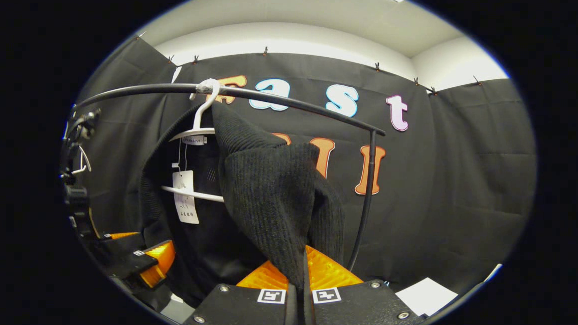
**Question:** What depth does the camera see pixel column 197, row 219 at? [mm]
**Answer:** 220 mm

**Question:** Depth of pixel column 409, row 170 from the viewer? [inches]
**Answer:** 33.9 in

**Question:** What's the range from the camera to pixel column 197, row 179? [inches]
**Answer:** 8.8 in

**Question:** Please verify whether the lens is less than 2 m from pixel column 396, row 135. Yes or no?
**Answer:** Yes

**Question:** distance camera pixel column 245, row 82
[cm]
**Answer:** 86.0 cm

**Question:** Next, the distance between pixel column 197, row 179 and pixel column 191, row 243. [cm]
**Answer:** 14.6 cm

